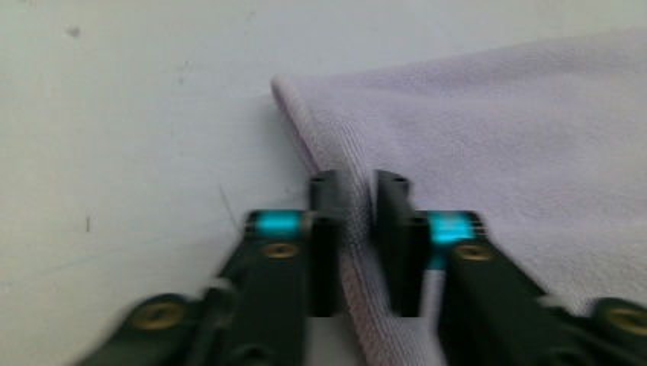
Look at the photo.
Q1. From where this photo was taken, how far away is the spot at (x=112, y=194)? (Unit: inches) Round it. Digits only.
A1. 4

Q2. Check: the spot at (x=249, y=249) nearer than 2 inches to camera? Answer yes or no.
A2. No

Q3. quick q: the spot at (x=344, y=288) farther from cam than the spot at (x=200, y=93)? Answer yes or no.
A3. No

